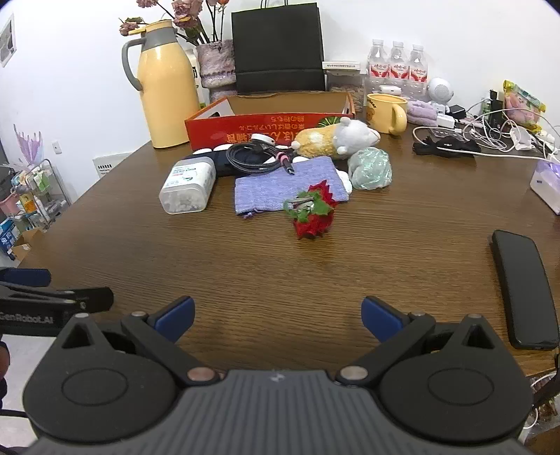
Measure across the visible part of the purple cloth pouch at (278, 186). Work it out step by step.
True size ≈ 14.2 cm
Opposite edges: (234, 192), (340, 178)
Apparent size = √((340 - 234)² + (192 - 178)²) = 107 px
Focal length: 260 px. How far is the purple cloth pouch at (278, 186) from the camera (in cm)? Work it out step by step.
Depth = focal length × true size / apparent size = 260 × 14.2 / 107 = 34.5 cm
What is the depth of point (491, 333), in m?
0.061
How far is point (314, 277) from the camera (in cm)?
23.9
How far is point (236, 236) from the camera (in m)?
0.292
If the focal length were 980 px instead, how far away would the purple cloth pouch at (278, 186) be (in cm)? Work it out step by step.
Depth = focal length × true size / apparent size = 980 × 14.2 / 107 = 130.1 cm
